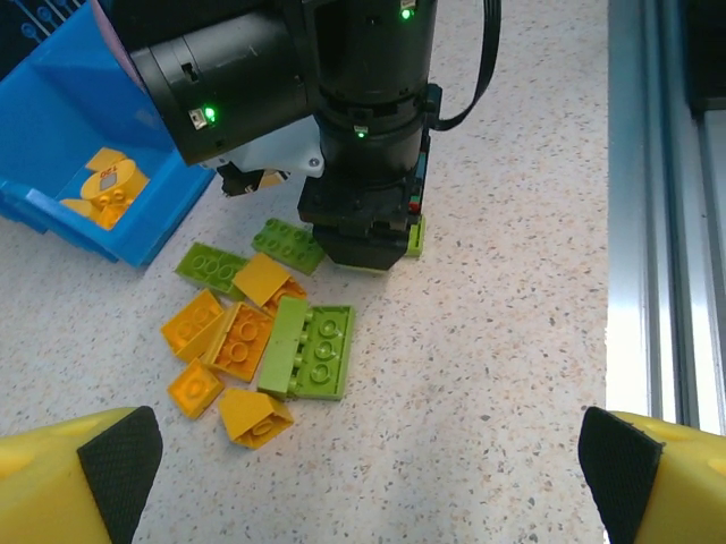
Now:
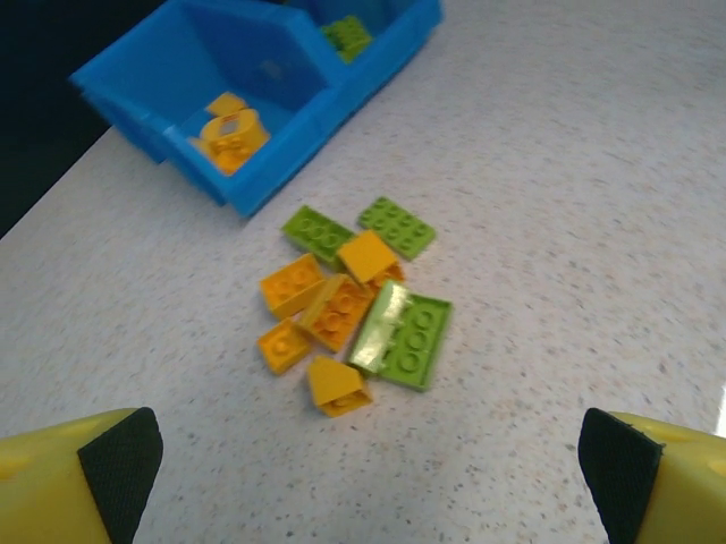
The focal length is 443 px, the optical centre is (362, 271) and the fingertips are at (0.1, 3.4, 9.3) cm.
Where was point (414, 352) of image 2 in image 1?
[323, 363]
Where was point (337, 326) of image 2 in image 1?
[245, 355]
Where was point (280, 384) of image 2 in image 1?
[199, 428]
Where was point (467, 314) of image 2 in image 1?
[370, 313]
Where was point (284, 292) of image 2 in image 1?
[187, 334]
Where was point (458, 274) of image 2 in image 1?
[356, 277]
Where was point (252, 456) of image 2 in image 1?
[180, 511]
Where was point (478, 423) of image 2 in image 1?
[397, 417]
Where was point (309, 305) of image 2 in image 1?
[211, 341]
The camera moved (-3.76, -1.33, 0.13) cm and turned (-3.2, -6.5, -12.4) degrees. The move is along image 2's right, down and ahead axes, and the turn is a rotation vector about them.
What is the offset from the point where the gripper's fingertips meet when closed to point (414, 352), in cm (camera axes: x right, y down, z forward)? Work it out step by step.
Match in image 1: (323, 363)
Lens distortion: small
Corrected for the turn = (323, 363) rotated by (3.2, 6.5, 12.4) degrees = (357, 332)
Disparity in x = 357 - 414 = -57 px
Pixels from centre = 357 - 362 = -5 px
Depth = (focal length · move right - pixels from centre · move ahead) / disparity = (443 · (-3.76) - (-5) · 0.13) / (-57) = (-1665.68 - (-0.65)) / (-57) = -1665.03 / (-57) = 29.2 cm
Right of the camera = (x - centre x) · depth / focal length = (414 - 362) · 29.2 / 443 = 3.4 cm
Down from the camera = (y - centre y) · depth / focal length = (352 - 271) · 29.2 / 443 = 5.3 cm
Offset = (right, down, depth) - fingertips = (3.4, 5.3, 29.2) - (0.1, 3.4, 9.3) = (3.3, 1.9, 19.9) cm
Would the fingertips close on that exact spot? no
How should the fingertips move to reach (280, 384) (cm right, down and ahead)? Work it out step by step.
Match in image 1: (199, 428)
Lens distortion: small
Corrected for the turn = (199, 428) rotated by (3.2, 6.5, 12.4) degrees = (230, 364)
Disparity in x = 230 - 280 = -50 px
Pixels from centre = 230 - 362 = -132 px
Depth = (focal length · move right - pixels from centre · move ahead) / disparity = (443 · (-3.76) - (-132) · 0.13) / (-50) = (-1665.68 - (-17.16)) / (-50) = -1648.52 / (-50) = 33.0 cm
Right of the camera = (x - centre x) · depth / focal length = (280 - 362) · 33.0 / 443 = -6.1 cm
Down from the camera = (y - centre y) · depth / focal length = (384 - 271) · 33.0 / 443 = 8.4 cm
Offset = (right, down, depth) - fingertips = (-6.1, 8.4, 33.0) - (0.1, 3.4, 9.3) = (-6.2, 5.0, 23.7) cm
Would the fingertips close on that exact spot? no
